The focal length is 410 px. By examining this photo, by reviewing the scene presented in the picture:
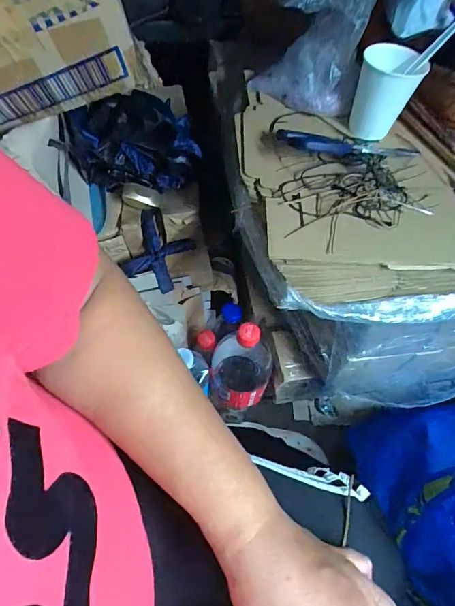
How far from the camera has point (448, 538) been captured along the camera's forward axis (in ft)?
1.591

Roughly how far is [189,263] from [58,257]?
0.386 m

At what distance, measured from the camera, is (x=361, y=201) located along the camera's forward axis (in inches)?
17.45

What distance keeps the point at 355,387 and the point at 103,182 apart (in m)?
0.468

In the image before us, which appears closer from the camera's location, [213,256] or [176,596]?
[176,596]

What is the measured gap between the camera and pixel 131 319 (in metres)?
0.268

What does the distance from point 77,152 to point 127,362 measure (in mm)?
389

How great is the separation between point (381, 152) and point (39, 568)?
51.3 cm

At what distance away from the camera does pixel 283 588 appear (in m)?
0.232

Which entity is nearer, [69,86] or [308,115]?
[69,86]

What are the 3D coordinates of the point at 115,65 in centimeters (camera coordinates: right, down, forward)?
(-11.7, -24.9, 42.5)

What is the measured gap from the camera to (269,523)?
25.2 centimetres

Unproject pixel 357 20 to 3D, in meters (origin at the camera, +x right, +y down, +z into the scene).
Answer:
(0.141, -0.307, 0.443)

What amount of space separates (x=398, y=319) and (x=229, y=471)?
26.3 cm

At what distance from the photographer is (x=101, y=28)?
0.380 meters

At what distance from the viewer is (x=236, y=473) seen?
252mm

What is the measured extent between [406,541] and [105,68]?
0.694 meters

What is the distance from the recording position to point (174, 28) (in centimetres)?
74.1

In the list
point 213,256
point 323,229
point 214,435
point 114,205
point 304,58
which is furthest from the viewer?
point 213,256

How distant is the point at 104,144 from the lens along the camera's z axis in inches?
21.05

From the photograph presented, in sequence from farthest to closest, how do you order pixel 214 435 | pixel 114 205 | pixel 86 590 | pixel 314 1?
pixel 114 205, pixel 314 1, pixel 214 435, pixel 86 590

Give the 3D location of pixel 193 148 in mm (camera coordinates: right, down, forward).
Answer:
(-46, -209, 550)
